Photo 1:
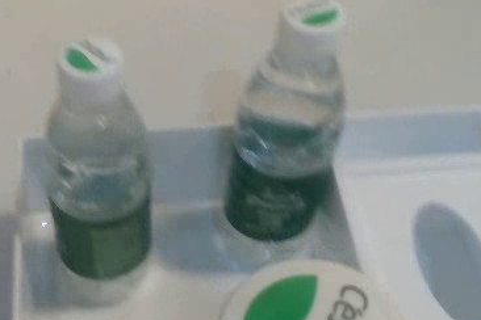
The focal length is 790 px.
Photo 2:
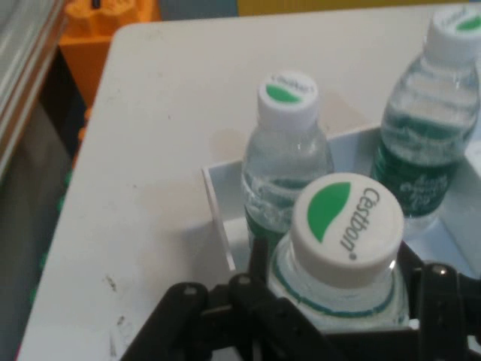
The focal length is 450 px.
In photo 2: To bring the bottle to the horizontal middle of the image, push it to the left.
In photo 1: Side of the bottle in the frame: left.
